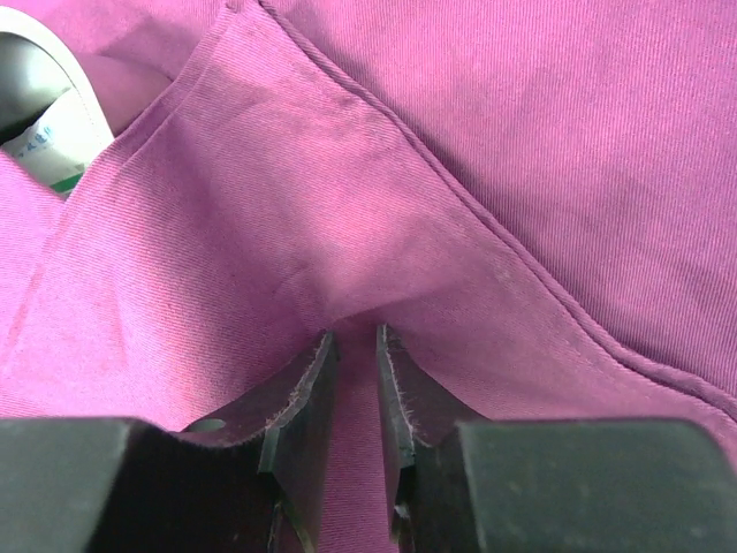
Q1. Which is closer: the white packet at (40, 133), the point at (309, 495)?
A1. The point at (309, 495)

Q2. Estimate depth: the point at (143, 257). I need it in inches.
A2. About 5.3 inches

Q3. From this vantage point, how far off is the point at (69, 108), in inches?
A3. About 5.7 inches

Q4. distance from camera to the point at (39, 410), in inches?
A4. About 6.8 inches

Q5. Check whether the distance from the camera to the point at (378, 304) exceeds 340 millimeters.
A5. No

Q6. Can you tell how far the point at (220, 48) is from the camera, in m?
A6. About 0.140 meters

